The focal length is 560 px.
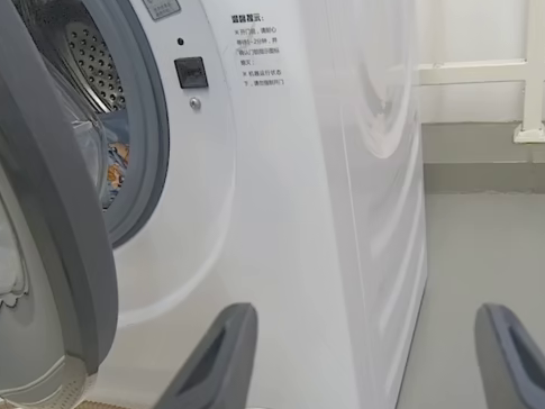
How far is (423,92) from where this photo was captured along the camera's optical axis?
3.593 feet

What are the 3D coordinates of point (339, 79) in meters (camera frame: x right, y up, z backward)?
(0.049, 0.089, -0.390)

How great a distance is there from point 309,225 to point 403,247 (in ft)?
0.85

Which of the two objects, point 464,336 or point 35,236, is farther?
point 464,336

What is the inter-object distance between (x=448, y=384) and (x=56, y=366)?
45.8 cm

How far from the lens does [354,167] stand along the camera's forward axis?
1.395 feet

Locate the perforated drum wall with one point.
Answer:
[85, 56]

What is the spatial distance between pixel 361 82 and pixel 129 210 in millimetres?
215

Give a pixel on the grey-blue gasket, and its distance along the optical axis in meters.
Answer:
(142, 97), 0.410 meters

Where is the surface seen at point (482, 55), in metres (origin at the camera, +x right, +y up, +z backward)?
(0.403, 0.285, -1.011)

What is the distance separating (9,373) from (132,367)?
0.499 ft

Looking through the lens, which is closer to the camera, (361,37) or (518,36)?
(361,37)

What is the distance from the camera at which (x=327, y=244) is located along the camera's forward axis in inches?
15.48

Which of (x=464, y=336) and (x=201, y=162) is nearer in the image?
(x=201, y=162)

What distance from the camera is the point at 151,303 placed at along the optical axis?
508 millimetres

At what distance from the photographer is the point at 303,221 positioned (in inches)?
15.43

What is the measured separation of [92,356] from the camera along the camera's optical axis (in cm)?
32.5

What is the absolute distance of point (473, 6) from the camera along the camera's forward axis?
979mm

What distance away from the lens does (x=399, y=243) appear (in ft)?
1.93
